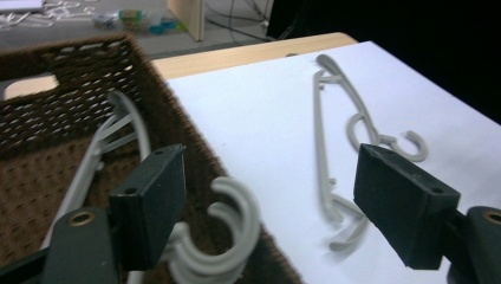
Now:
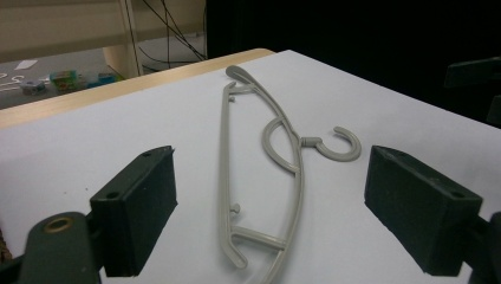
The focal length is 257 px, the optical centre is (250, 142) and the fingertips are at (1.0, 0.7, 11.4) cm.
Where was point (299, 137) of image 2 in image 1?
[378, 134]
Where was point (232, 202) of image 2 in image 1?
[329, 176]
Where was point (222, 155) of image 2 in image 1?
[318, 137]
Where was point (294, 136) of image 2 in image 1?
[374, 132]
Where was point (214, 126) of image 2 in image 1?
[309, 109]
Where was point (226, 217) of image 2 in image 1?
[325, 185]
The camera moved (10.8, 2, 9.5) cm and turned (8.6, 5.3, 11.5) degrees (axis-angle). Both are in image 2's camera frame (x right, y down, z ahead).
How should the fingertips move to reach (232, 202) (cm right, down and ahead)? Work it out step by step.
In image 1: (329, 176)
Lens distortion: small
Without the rotation = (329, 176) rotated by (-8.6, -5.3, -11.5) degrees = (314, 200)
Shift in x = 314 - 232 = 82 px
Pixels from centre = 314 - 250 = 64 px
Depth = (focal length * move right - pixels from centre * move ahead) / shift = (257 * 10.8 - 64 * 9.5) / 82 = (2775.6 - 608) / 82 = 2167.6 / 82 = 26.4 cm
Right of the camera = (x - centre x) * depth / focal length = (232 - 250) * 26.4 / 257 = -1.8 cm
Down from the camera = (y - centre y) * depth / focal length = (202 - 142) * 26.4 / 257 = 6.2 cm
Offset = (right, down, depth) - fingertips = (-1.8, 6.2, 26.4) - (1.0, 0.7, 11.4) = (-2.8, 5.5, 15.0) cm
Between the fingers? no
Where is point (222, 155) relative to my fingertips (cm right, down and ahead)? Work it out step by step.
In image 1: (318, 137)
Lens distortion: small
Without the rotation = (318, 137) rotated by (-8.6, -5.3, -11.5) degrees = (295, 164)
Shift in x = 295 - 222 = 73 px
Pixels from centre = 295 - 250 = 45 px
Depth = (focal length * move right - pixels from centre * move ahead) / shift = (257 * 10.8 - 45 * 9.5) / 73 = (2775.6 - 427.5) / 73 = 2348.1 / 73 = 32.2 cm
Right of the camera = (x - centre x) * depth / focal length = (222 - 250) * 32.2 / 257 = -3.5 cm
Down from the camera = (y - centre y) * depth / focal length = (155 - 142) * 32.2 / 257 = 1.6 cm
Offset = (right, down, depth) - fingertips = (-3.5, 1.6, 32.2) - (1.0, 0.7, 11.4) = (-4.5, 0.9, 20.8) cm
Between the fingers? no
